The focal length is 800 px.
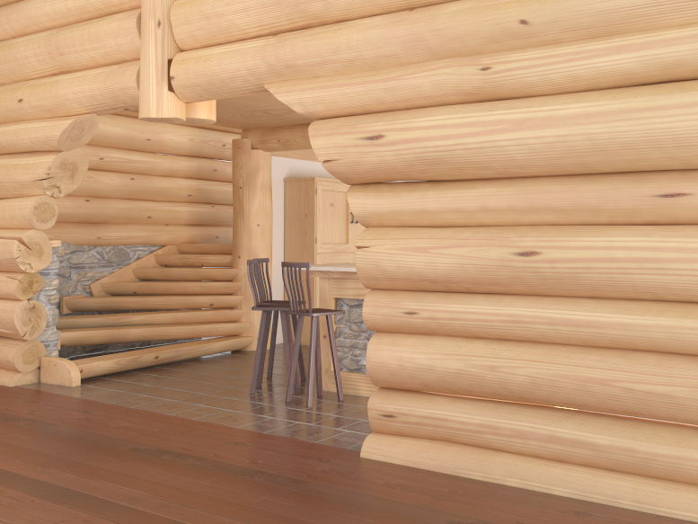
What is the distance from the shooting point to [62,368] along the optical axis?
846 centimetres

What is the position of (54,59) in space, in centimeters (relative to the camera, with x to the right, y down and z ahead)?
(-294, -202, 801)

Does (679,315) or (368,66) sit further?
(368,66)

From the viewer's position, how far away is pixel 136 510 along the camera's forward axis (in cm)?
464

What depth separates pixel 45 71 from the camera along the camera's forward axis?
8.21 meters

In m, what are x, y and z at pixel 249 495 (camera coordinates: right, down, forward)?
(-0.60, 1.40, 4.87)

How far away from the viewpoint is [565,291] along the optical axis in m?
4.91

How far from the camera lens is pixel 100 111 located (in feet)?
25.5

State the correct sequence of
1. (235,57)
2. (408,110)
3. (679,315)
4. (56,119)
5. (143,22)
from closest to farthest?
(679,315)
(408,110)
(235,57)
(143,22)
(56,119)

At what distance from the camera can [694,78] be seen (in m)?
4.51

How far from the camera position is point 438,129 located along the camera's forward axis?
17.4 ft

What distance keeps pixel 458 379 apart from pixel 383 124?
6.04 ft

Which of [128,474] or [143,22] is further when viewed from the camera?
[143,22]

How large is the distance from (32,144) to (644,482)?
664 cm

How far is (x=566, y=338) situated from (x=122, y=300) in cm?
699

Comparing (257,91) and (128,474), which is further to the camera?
(257,91)

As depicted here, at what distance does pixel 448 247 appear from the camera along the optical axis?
17.4 ft

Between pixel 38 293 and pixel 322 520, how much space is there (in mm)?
5392

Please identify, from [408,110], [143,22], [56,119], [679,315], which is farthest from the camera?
[56,119]

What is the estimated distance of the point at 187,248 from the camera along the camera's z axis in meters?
11.7

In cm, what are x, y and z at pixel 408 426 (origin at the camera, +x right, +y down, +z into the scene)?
(41, 114, 556)

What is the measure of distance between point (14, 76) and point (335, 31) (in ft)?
14.3

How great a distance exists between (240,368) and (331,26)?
484 centimetres
